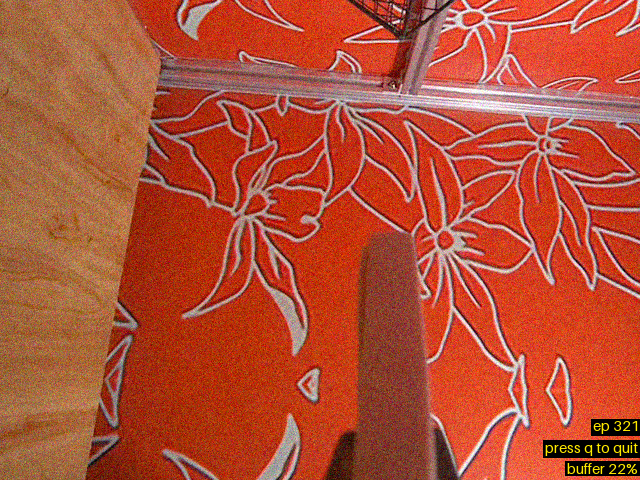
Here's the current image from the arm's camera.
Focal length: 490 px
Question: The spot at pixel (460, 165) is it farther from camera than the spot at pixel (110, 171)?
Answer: yep

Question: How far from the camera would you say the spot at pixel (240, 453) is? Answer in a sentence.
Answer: Looking through the camera, the spot at pixel (240, 453) is about 71.9 centimeters away.

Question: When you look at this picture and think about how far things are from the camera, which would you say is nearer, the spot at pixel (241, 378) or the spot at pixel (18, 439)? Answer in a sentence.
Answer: Measured from the camera, the closer of the spot at pixel (241, 378) and the spot at pixel (18, 439) is the spot at pixel (18, 439).

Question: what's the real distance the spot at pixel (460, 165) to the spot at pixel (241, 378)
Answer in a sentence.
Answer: Measured in 3D, the distance from the spot at pixel (460, 165) to the spot at pixel (241, 378) is 45.5 centimeters.

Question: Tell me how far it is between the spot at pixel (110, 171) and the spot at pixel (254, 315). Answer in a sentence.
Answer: Between the spot at pixel (110, 171) and the spot at pixel (254, 315), the distance is 27.6 centimeters.

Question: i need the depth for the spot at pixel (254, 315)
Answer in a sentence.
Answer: In this image, the depth of the spot at pixel (254, 315) is roughly 75.2 centimeters.

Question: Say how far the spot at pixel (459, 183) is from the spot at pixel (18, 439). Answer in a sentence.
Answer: In the real scene, the spot at pixel (459, 183) and the spot at pixel (18, 439) are separated by 62.8 centimeters, point to point.

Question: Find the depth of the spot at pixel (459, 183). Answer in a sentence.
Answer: The depth of the spot at pixel (459, 183) is 78.3 centimeters.

